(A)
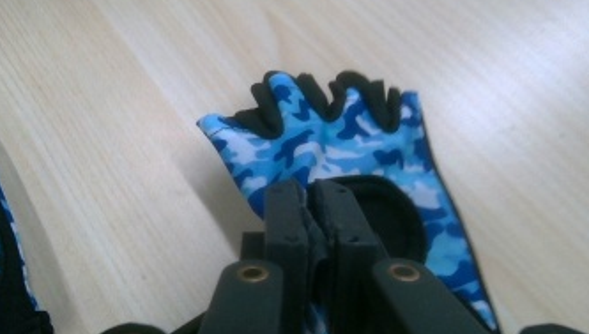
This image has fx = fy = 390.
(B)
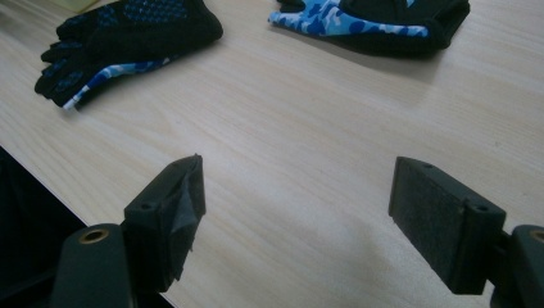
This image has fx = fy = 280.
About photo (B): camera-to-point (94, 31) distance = 189 millimeters
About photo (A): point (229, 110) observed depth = 161 millimeters
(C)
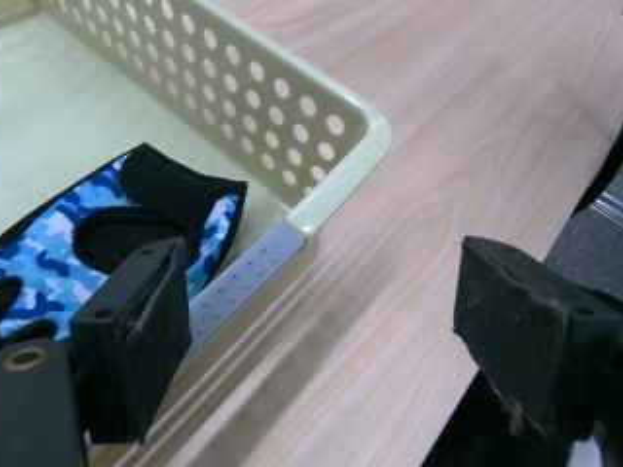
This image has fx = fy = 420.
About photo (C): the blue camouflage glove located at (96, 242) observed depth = 182 millimeters
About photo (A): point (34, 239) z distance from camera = 118 millimeters
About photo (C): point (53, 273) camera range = 166 millimeters
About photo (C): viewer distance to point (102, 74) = 260 millimeters
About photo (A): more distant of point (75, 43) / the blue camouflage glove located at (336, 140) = point (75, 43)
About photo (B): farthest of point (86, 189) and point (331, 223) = point (86, 189)
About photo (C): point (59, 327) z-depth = 156 millimeters
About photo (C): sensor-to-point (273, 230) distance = 129 millimeters
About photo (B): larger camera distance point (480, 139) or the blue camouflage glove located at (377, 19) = the blue camouflage glove located at (377, 19)
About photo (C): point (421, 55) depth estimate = 348 millimeters
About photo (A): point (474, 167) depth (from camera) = 177 millimeters
